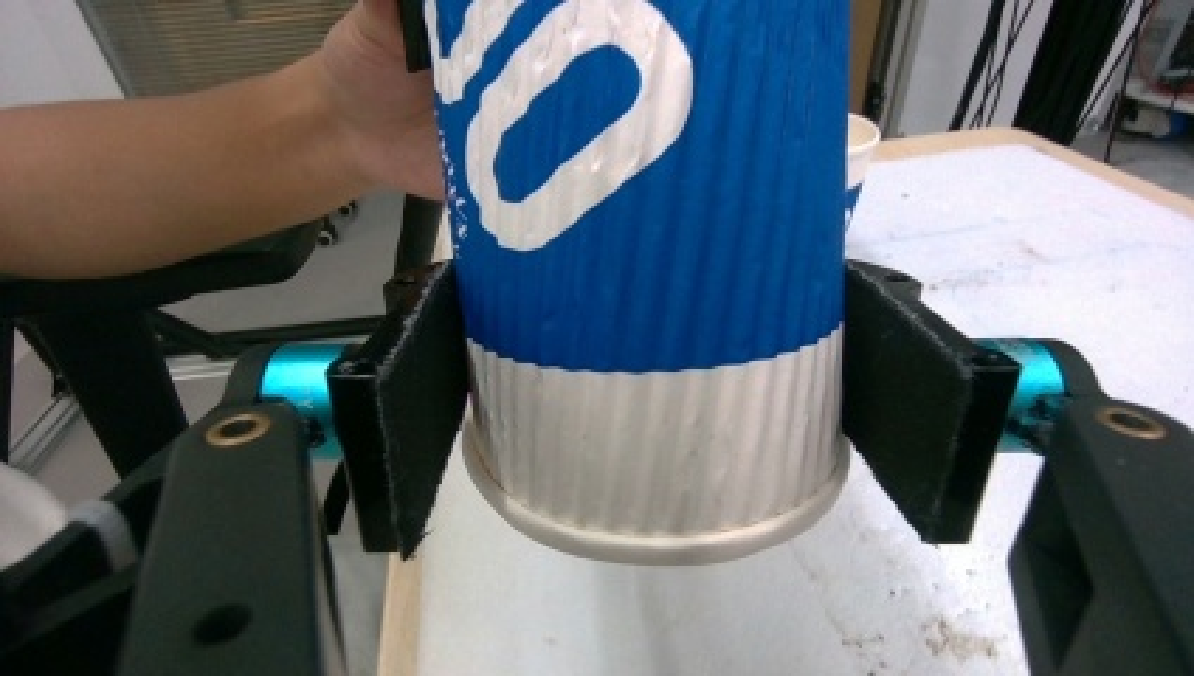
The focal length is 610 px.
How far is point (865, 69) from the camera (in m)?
1.903
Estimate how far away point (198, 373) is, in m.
1.428
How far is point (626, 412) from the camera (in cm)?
8.0
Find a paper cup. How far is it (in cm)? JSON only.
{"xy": [643, 130], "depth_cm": 7.1}
